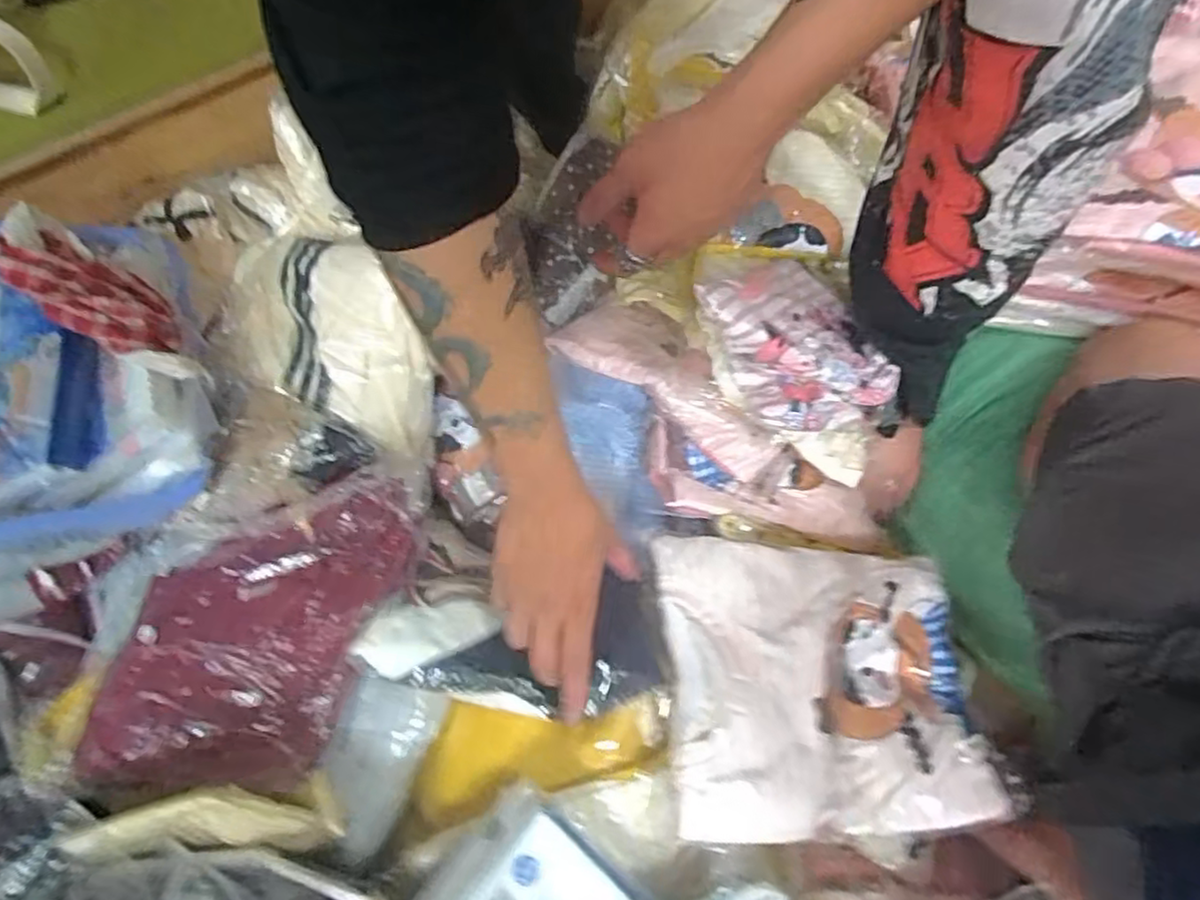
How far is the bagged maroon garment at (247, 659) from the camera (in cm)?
51.3
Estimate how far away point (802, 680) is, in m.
0.492
